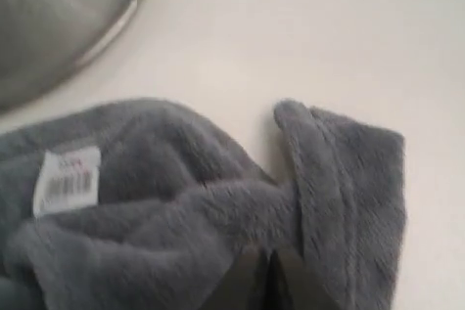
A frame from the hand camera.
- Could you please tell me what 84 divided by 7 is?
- 84 divided by 7 is 12.
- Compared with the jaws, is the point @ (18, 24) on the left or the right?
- Left, that's it.
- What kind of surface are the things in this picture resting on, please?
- They are resting on a plain, pale, off-white surface.
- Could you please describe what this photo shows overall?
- A soft, dark grey cloth lies rumpled and folded, with a white tag on its left side. The curved edge of a grey, metallic-looking object shows in the upper left corner, and dark shapes that may be the gripper's fingers are at the bottom edge.
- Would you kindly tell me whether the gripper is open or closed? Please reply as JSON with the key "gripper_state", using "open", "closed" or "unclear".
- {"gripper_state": "unclear"}
